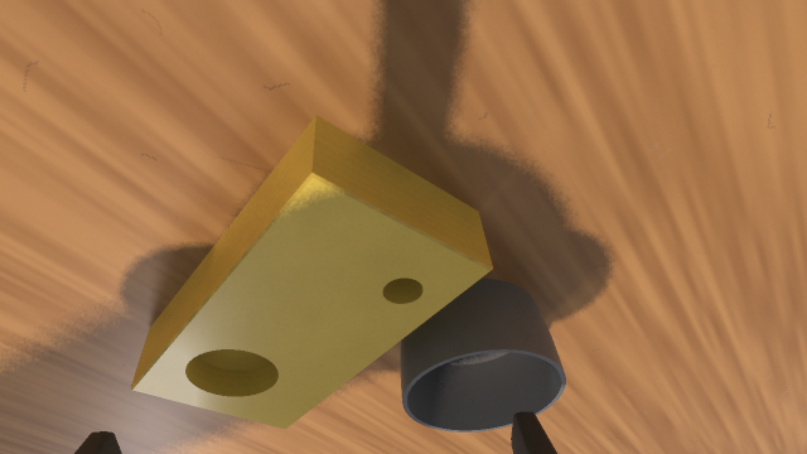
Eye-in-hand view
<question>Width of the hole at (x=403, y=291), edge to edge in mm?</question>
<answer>9 mm</answer>
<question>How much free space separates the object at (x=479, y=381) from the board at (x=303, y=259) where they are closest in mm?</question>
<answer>8 mm</answer>
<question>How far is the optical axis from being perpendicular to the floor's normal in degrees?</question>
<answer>45°</answer>
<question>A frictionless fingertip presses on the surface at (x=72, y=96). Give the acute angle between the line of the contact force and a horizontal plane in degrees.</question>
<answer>90°</answer>
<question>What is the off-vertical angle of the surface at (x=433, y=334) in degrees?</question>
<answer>2°</answer>
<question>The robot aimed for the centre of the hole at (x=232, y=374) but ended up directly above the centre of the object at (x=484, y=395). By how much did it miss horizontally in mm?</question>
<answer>64 mm</answer>
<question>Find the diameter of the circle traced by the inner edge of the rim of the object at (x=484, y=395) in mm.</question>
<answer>41 mm</answer>
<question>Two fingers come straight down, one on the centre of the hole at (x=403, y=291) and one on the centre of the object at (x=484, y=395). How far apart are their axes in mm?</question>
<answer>45 mm</answer>
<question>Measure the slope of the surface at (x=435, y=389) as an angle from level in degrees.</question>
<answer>86°</answer>
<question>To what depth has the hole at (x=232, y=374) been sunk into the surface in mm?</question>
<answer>8 mm</answer>
